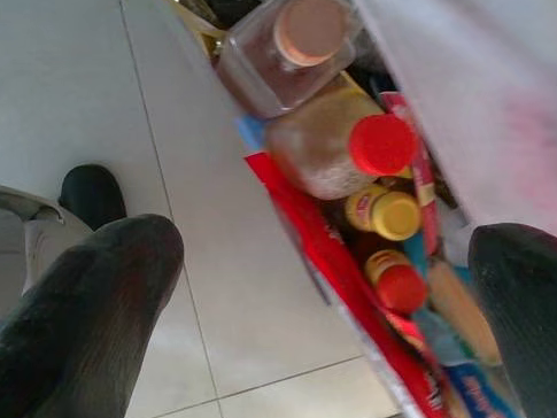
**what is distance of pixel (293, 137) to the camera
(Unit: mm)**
295 mm

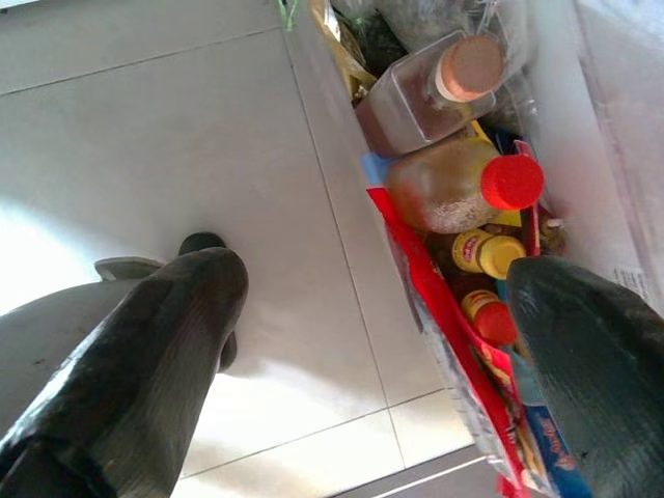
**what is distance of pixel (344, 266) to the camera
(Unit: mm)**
683 mm

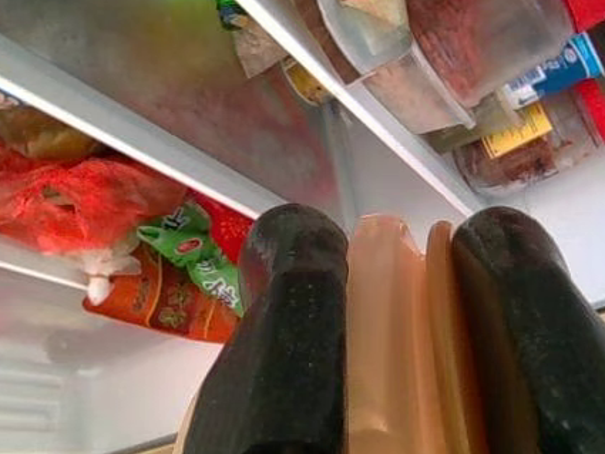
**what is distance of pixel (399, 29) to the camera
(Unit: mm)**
339 mm

